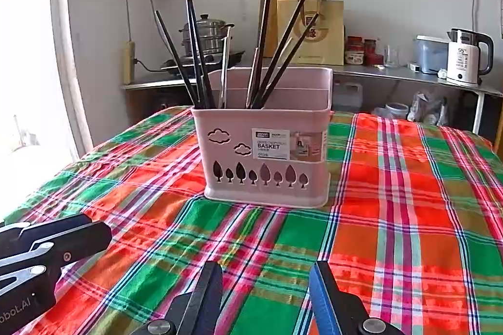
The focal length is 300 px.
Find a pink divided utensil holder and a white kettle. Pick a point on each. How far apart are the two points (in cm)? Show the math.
Pink divided utensil holder: at (266, 155), depth ≈ 31.2 cm
White kettle: at (463, 70), depth ≈ 93.0 cm
Difference across the image ≈ 93.0 cm
Depth difference = 93.0 − 31.2 = 61.8 cm
Distance = √(difference across the image² + depth difference²) = √(93.0² + 61.8²) = 111.7 cm
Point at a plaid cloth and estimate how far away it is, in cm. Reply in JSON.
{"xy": [425, 227], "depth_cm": 27.7}
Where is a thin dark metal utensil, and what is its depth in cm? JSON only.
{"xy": [194, 96], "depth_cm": 31.3}
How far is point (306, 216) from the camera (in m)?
0.311
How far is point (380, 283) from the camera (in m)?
0.227
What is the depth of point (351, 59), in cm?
132.3
